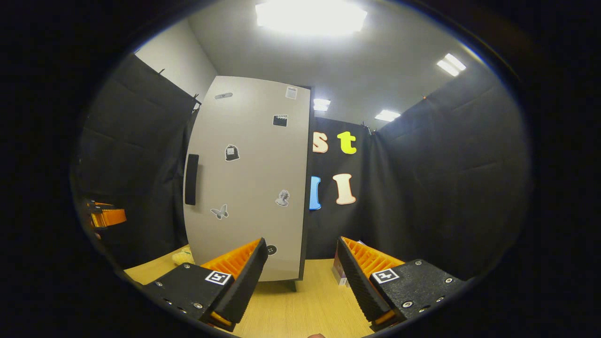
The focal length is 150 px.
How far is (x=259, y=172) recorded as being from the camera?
1.306 ft

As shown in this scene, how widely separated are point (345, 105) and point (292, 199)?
331.8 cm

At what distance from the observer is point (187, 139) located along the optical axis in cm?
111.9

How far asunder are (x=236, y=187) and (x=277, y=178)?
117mm

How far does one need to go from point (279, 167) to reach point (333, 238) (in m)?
0.98

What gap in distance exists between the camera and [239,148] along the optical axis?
392mm

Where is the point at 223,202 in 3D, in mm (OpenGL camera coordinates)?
(-216, -93, -369)

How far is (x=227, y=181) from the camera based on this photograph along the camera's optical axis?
1.238 feet

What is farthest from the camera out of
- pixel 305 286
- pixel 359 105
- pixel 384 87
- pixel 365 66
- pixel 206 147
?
pixel 359 105

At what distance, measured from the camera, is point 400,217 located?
86.4 cm

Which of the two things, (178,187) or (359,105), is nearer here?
(178,187)

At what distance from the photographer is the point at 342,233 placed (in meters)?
1.12

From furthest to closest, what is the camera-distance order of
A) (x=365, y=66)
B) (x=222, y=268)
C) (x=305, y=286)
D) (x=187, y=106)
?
1. (x=365, y=66)
2. (x=187, y=106)
3. (x=305, y=286)
4. (x=222, y=268)

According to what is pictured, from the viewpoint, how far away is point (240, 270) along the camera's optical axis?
8.4 cm

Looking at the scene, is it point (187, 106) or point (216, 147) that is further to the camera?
point (187, 106)

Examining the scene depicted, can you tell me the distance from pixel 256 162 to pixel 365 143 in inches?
54.62

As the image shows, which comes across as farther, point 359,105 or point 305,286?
point 359,105

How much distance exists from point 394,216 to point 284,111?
107.8 centimetres

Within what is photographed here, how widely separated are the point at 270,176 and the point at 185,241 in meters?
1.26

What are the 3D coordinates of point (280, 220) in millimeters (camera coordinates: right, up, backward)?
(-60, -158, -410)

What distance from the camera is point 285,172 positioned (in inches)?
16.68

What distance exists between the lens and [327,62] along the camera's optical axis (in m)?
1.79

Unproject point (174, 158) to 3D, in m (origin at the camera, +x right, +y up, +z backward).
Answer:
(-1.171, 0.143, -1.023)
